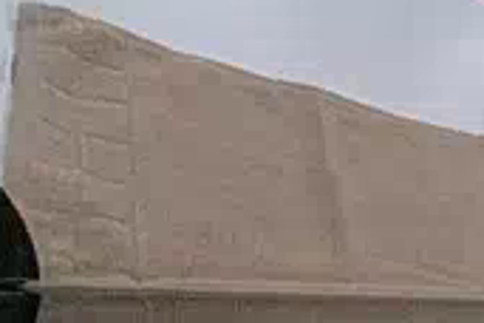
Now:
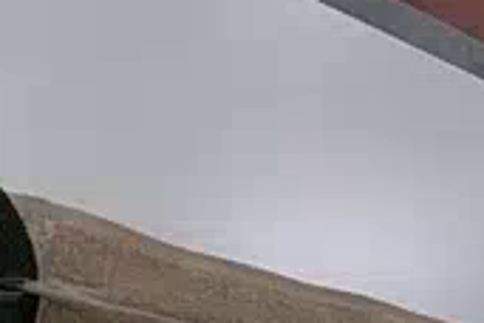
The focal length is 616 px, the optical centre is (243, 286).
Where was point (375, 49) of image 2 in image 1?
out of view
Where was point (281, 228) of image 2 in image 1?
[243, 45]
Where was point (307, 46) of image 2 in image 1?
out of view
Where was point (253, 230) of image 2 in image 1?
[222, 46]
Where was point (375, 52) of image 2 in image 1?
out of view
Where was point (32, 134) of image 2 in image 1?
out of view
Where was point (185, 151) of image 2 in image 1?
out of view
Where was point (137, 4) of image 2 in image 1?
out of view
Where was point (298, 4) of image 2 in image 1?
out of view
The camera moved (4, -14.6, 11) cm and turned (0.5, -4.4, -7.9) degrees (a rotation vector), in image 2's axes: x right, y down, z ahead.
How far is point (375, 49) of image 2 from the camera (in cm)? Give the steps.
Match in image 1: out of view, so can't triangulate
Estimated depth ≈ 47.9 cm
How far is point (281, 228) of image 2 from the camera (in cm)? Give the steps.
Match in image 1: (243, 45)
Lens distortion: small
With the camera's turn undone = (243, 45) rotated by (-0.5, 4.4, 7.9) degrees = (323, 56)
Parallax in y = 56 − 228 = -172 px
Pixels from centre = 56 − 286 = -230 px
Depth = (focal length × move down − pixels from centre × move ahead) / parallax = (616 × (-14.6) − (-230) × 11) / (-172) = (-8993.6 − (-2530)) / (-172) = -6463.6 / (-172) = 37.6 cm
